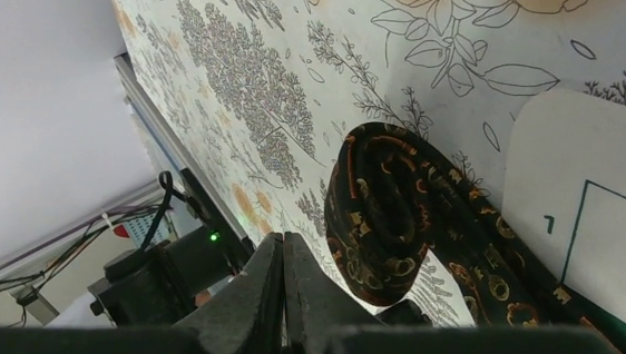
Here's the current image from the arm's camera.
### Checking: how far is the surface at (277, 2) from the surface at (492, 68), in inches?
4.2 inches.

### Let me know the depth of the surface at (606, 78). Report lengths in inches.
4.0 inches.

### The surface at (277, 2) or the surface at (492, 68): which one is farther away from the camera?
The surface at (277, 2).

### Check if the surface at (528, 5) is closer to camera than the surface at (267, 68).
Yep.

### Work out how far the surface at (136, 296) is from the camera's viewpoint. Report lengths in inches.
17.5 inches.

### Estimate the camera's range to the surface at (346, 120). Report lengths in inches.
7.8 inches.

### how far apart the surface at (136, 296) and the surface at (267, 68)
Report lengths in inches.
11.9 inches.

